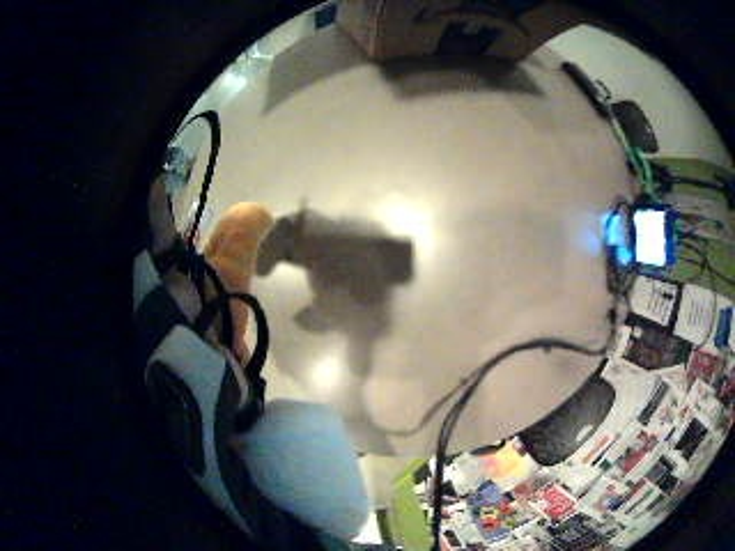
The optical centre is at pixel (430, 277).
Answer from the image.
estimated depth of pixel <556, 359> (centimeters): 24
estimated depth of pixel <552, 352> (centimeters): 24
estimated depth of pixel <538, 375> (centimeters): 24
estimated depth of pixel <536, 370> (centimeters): 23
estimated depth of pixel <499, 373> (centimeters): 22
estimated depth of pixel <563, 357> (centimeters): 25
